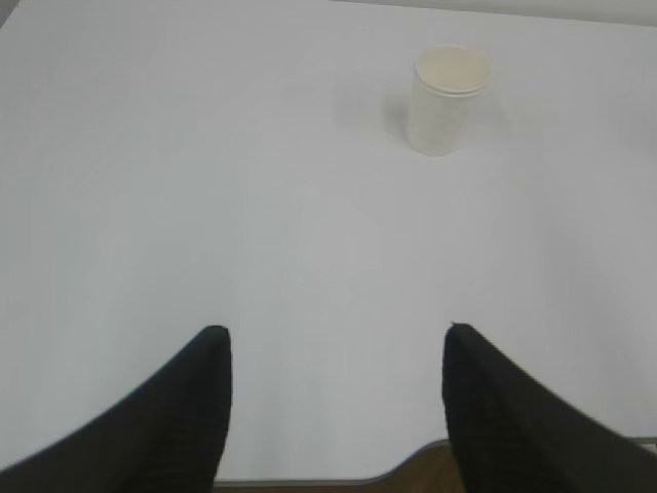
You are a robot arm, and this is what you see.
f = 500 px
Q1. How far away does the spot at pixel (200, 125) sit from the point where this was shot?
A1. about 50.1 cm

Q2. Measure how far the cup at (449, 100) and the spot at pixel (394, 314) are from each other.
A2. about 19.8 cm

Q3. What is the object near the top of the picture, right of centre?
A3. A pale, cup-like object

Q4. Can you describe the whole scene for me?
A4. A mostly bare white surface fills the view, with a single pale, cup-like object standing towards the far side. Two dark gripper fingers reach in from the bottom corners, and a bit of brown shows beyond the surface's near edge.

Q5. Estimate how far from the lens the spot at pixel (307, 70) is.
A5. about 57.6 cm

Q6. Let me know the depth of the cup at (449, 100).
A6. about 44.9 cm

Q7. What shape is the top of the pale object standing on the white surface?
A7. Its top is round.

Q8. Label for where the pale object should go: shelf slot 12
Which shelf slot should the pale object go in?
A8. It should go in shelf slot 12.

